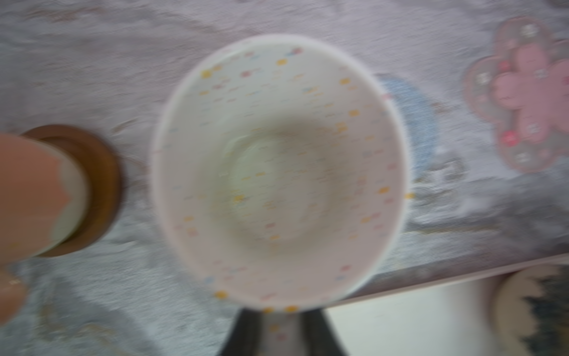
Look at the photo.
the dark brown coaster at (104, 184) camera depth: 18 cm
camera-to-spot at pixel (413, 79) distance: 21 cm
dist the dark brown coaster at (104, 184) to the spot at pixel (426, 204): 30 cm
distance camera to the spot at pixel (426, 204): 20 cm
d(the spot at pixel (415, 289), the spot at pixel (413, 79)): 19 cm
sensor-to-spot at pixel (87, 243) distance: 18 cm
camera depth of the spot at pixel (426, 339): 19 cm
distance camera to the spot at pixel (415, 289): 18 cm
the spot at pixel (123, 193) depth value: 19 cm
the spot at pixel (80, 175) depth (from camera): 17 cm
